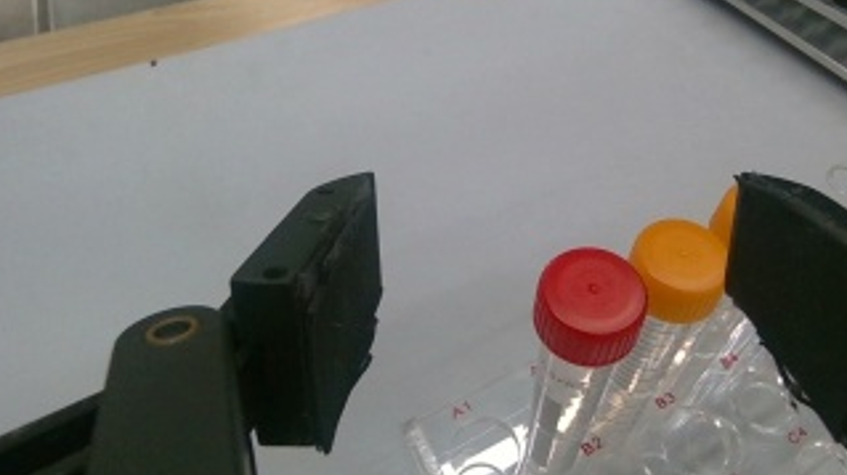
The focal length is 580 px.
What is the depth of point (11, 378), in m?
0.22
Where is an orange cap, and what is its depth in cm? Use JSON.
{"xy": [678, 256], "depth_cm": 12.1}
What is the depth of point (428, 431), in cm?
14.5
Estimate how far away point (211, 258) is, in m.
0.26
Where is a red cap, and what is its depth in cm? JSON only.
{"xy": [593, 290], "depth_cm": 10.9}
